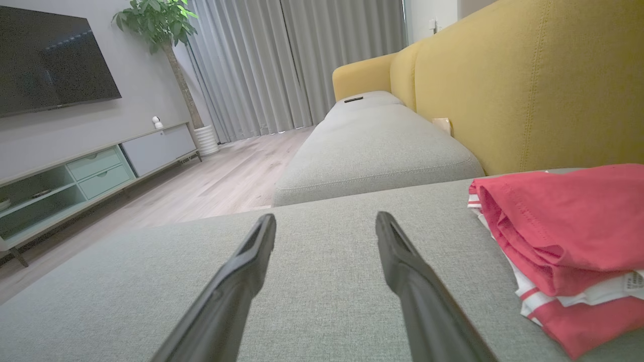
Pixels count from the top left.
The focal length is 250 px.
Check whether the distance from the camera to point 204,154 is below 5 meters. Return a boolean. true
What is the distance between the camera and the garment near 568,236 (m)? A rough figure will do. 0.18 meters
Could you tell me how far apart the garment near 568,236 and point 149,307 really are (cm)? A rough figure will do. 41 centimeters
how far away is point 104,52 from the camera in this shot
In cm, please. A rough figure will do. 234 centimeters
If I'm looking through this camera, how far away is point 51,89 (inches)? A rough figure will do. 71 inches
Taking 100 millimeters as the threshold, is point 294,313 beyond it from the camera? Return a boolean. true
